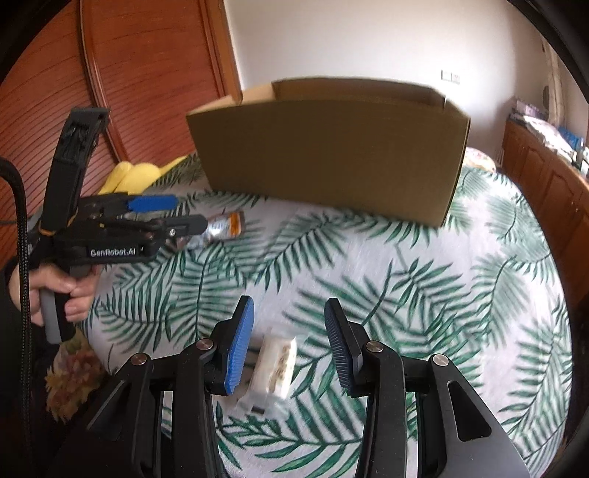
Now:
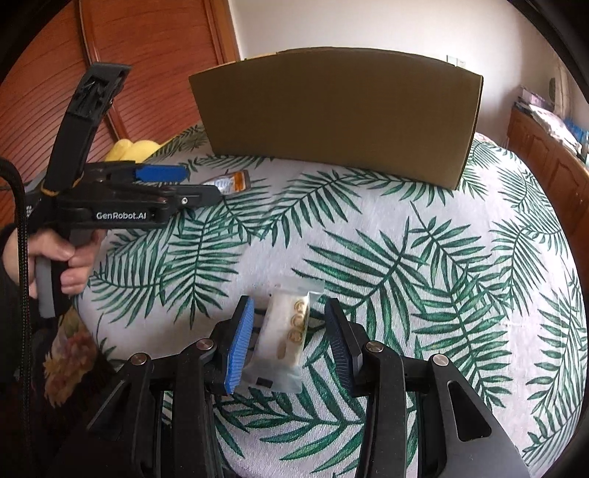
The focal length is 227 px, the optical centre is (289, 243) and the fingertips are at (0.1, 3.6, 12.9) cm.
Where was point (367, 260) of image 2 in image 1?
[350, 304]
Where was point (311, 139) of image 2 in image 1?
[303, 182]
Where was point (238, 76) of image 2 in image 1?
[233, 117]
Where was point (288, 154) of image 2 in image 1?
[281, 194]
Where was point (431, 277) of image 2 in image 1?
[408, 319]
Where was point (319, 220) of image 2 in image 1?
[308, 266]
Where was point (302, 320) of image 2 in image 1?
[288, 361]
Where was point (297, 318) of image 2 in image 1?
[284, 359]
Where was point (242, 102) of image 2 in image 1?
[237, 143]
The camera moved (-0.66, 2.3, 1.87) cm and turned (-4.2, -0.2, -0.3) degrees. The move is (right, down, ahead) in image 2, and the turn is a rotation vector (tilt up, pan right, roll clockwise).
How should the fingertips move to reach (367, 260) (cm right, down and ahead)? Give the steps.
Same point in image 1: (350, 304)
Lens distortion: too large to triangulate
Estimated depth: about 14.6 cm
Right of the camera: about 5.3 cm
Down from the camera: about 1.1 cm
From the fingertips = (right, down, depth) - fingertips = (5.3, 1.1, 14.6) - (0.1, 3.6, 12.9) = (5.2, -2.5, 1.7) cm
Between the fingers? no
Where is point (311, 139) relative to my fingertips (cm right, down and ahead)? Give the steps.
Same point in image 1: (303, 182)
Lens distortion: too large to triangulate
Estimated depth: about 21.1 cm
Right of the camera: about 2.3 cm
Down from the camera: about -10.5 cm
From the fingertips = (right, down, depth) - fingertips = (2.3, -10.5, 21.1) - (0.1, 3.6, 12.9) = (2.2, -14.1, 8.2) cm
Between the fingers? no
